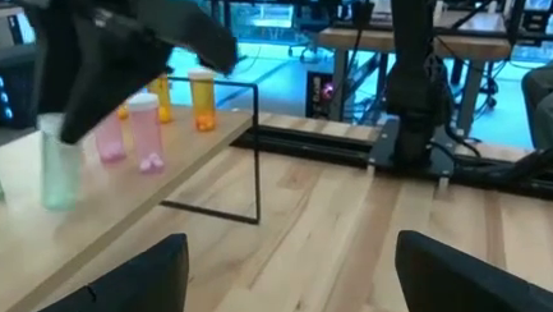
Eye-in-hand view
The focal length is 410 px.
**Question:** Report the depth value at the teal-green medicine bottle located at (60,165).
**Answer:** Approx. 0.9 feet

**Question:** Report the depth value at the surface at (259,26).
**Answer:** Approx. 14.3 feet

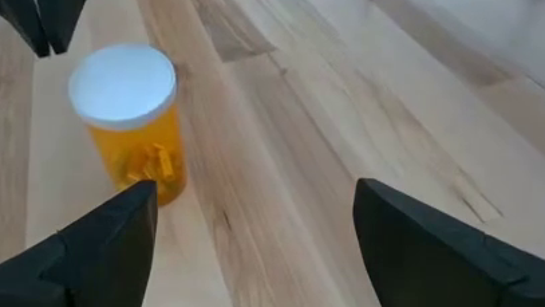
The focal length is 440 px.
**Question:** Report the depth value at the surface at (463,23).
**Answer:** Approx. 1.1 feet

**Question:** Report the depth value at the orange bottle located at (129,136).
**Answer:** Approx. 0.6 feet

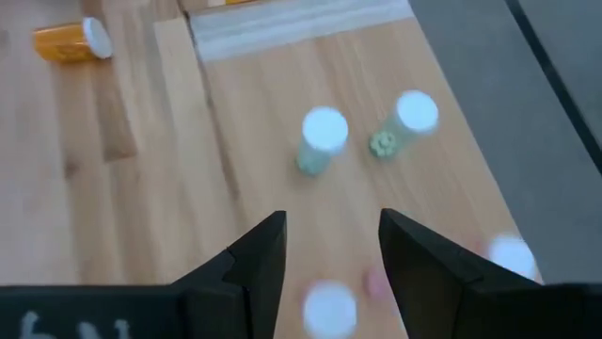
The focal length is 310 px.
**Question:** Report the depth value at the shelf located at (179,188).
**Answer:** Approx. 1.2 feet

**Question:** Report the depth value at the surface at (463,187).
**Answer:** Approx. 0.8 feet

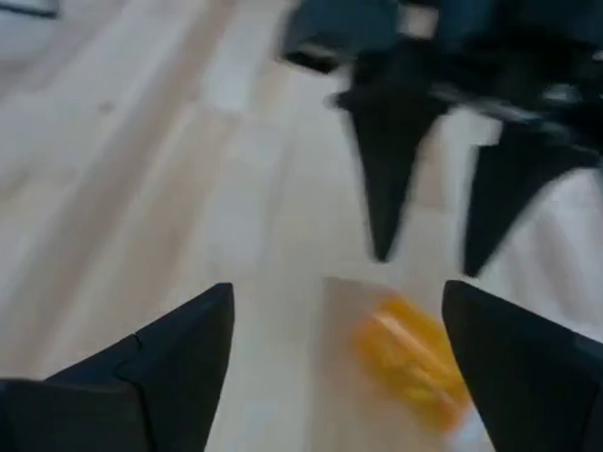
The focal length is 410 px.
**Question:** Report the depth value at the surface at (186,190).
**Answer:** Approx. 0.9 feet

**Question:** Report the depth value at the bottle located at (406,358).
**Answer:** Approx. 0.7 feet

